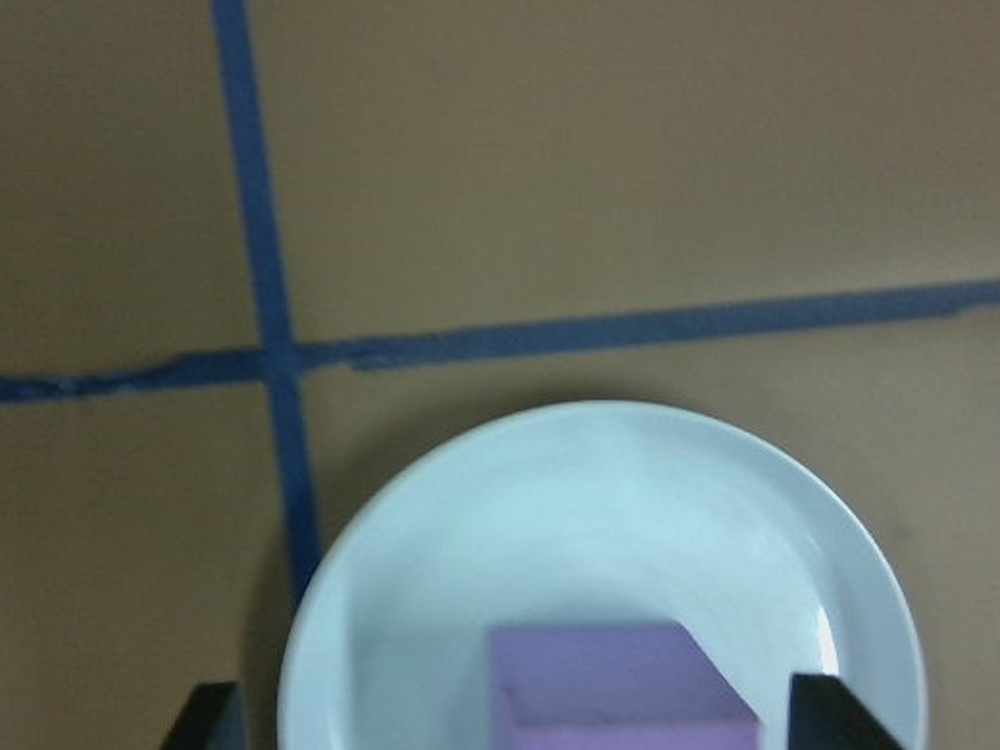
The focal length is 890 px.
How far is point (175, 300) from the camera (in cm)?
26.9
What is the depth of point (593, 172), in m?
0.272
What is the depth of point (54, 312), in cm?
26.7
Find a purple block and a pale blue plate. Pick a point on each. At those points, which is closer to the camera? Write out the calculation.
Purple block: at (625, 745), depth ≈ 21.3 cm
Pale blue plate: at (595, 531), depth ≈ 27.2 cm
Compare the depths: 21.3 < 27.2
Answer: purple block
